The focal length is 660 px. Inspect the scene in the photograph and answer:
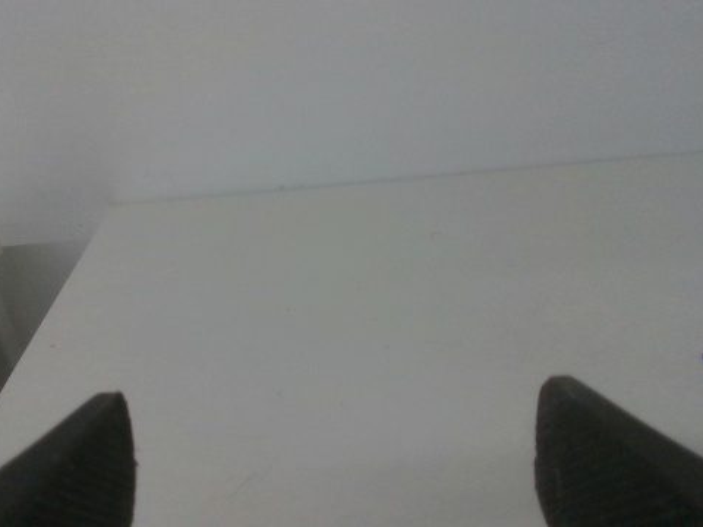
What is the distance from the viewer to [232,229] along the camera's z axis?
0.56 m

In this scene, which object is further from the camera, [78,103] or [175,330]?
[78,103]

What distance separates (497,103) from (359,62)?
12.8 centimetres

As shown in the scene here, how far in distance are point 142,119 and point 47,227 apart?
0.15 metres

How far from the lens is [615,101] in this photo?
60.2 cm

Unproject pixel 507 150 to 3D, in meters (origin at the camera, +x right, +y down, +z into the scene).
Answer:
(0.143, -0.104, 0.618)

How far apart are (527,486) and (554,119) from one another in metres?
0.39

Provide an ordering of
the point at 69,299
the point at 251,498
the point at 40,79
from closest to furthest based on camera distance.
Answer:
1. the point at 251,498
2. the point at 69,299
3. the point at 40,79

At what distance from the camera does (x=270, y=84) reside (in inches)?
22.77

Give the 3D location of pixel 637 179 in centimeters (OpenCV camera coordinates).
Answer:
(24.6, -7.3, 58.8)

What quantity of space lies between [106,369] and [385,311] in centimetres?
17.9

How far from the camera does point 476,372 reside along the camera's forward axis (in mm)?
374

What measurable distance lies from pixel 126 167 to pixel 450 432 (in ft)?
1.36

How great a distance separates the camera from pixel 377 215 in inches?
22.22

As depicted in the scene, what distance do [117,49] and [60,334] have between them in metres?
0.26

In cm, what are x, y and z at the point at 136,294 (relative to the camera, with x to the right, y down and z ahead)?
(-15.6, 2.3, 47.7)

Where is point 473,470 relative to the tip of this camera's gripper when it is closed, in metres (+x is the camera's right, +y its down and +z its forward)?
(0.059, 0.065, 0.193)

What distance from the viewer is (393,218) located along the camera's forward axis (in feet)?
1.83

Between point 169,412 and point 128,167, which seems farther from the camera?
point 128,167

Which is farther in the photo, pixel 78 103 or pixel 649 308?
pixel 78 103

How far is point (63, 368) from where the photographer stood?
0.41m

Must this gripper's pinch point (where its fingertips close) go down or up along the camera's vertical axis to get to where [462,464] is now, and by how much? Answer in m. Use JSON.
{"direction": "down", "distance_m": 0.064}

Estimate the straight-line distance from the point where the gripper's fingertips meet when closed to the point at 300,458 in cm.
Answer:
21.7

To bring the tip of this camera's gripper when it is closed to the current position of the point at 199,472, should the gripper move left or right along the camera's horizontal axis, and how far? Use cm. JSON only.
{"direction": "left", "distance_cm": 7.2}

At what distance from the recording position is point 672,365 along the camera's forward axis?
36.9 cm

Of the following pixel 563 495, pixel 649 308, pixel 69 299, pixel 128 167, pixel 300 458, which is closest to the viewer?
pixel 563 495

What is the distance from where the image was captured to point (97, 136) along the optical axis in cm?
59.5
